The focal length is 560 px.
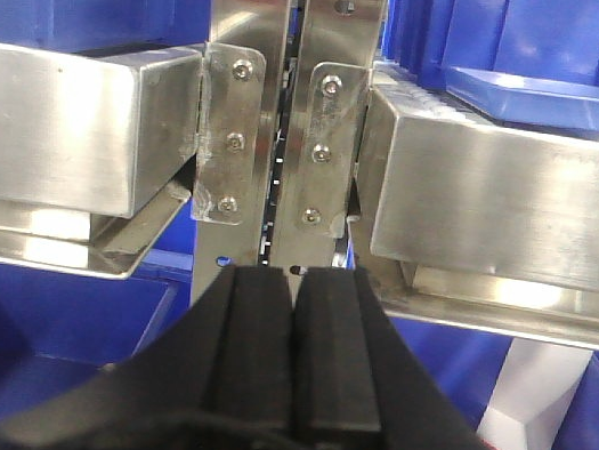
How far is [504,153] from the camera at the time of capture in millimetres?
246

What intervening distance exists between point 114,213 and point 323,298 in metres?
0.168

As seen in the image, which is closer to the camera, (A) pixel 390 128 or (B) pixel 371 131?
(A) pixel 390 128

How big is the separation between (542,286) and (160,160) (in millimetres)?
196

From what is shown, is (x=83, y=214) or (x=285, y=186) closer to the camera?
(x=83, y=214)

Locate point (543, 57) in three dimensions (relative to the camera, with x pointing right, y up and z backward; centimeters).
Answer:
(29.6, 20.4, -68.8)

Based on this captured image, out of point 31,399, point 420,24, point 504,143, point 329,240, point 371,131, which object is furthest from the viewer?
point 31,399

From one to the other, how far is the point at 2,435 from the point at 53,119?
0.194 m

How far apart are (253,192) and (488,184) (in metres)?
0.180

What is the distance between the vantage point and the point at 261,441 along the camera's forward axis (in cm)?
7.2

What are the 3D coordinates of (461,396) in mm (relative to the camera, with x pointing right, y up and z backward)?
(291, -308, -1060)

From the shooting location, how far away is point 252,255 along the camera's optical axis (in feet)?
1.387

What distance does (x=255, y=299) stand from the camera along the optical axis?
104 millimetres

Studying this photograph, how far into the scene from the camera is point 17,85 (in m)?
0.224

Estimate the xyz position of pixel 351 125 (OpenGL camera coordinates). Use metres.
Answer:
(0.035, 0.066, -0.370)

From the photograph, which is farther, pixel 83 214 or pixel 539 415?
pixel 539 415

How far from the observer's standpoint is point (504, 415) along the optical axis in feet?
3.420

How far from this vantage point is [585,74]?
2.276 feet

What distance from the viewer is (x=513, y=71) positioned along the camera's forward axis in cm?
68.7

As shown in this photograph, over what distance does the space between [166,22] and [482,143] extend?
0.553 meters

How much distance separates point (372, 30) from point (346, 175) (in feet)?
0.316

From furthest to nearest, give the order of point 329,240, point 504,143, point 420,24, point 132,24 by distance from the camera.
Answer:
point 420,24 → point 132,24 → point 329,240 → point 504,143

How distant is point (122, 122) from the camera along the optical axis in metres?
0.231
